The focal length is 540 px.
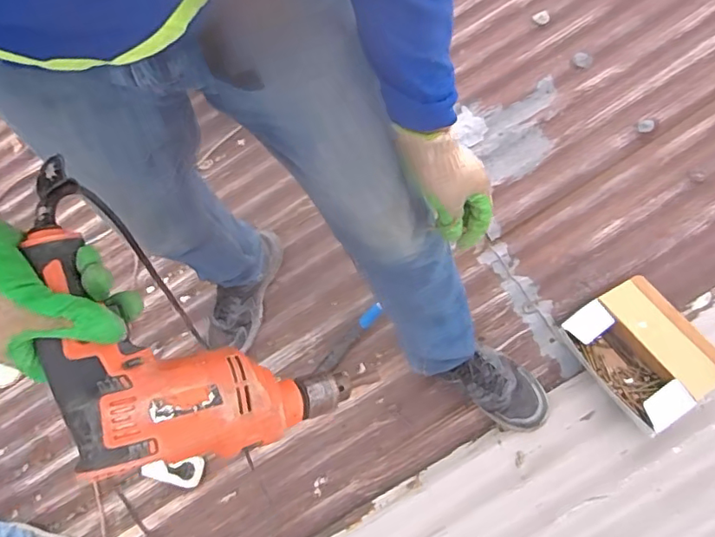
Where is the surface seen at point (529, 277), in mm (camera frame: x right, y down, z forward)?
(355, 17, 1092)

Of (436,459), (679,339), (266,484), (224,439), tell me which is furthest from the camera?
(266,484)

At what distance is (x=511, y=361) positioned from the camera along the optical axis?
1.019 meters

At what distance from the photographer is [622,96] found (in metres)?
1.170

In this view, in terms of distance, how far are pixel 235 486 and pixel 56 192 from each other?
2.904ft

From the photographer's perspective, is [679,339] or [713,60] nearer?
[679,339]

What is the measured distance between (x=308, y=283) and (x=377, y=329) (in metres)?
0.250

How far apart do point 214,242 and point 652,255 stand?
859mm

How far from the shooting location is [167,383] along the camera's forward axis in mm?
434

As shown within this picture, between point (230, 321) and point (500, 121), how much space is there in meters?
0.776

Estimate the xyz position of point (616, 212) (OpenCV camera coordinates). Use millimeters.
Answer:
(545, -117, 1098)

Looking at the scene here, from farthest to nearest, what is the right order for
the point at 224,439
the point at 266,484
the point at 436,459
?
the point at 266,484, the point at 436,459, the point at 224,439

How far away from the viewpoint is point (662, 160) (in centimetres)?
111.7

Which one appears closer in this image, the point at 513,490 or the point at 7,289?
the point at 7,289

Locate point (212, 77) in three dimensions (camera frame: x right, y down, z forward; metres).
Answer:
(-0.132, -0.176, 0.493)

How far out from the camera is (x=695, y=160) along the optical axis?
108.1 centimetres

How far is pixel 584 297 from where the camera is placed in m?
1.057

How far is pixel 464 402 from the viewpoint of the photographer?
3.506 feet

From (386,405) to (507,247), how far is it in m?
0.415

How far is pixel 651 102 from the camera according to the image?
1.155m

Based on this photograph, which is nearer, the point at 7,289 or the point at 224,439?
the point at 7,289

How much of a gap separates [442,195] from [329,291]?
0.721m

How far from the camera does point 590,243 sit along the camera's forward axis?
1097 millimetres
